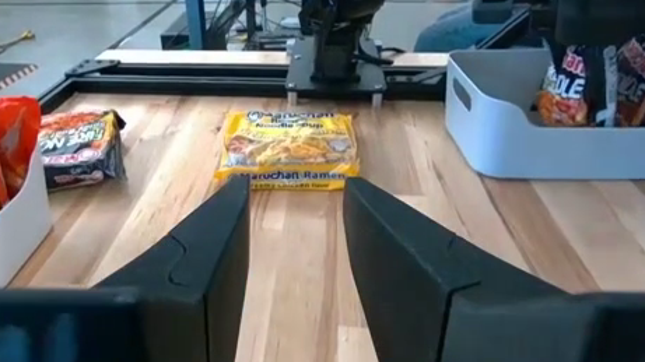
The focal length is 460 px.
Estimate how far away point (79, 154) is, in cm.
43.3
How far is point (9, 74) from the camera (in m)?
3.204
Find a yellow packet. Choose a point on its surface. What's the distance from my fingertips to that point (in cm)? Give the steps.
Where the fingertips would meet: at (303, 200), depth ≈ 11.0 cm
Yellow packet: at (291, 150), depth ≈ 42.3 cm
Forward = object depth - fingertip depth = 42.3 - 11.0 = 31.3 cm
Right of the fingertips ≈ 1.8 cm
Down from the fingertips ≈ 0.8 cm
Straight-line distance = √(forward² + right² + down²) = √(31.3² + 1.8² + 0.8²) = 31.4 cm
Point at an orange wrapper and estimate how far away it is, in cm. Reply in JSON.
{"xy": [14, 112], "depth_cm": 32.4}
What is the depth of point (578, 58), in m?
0.393
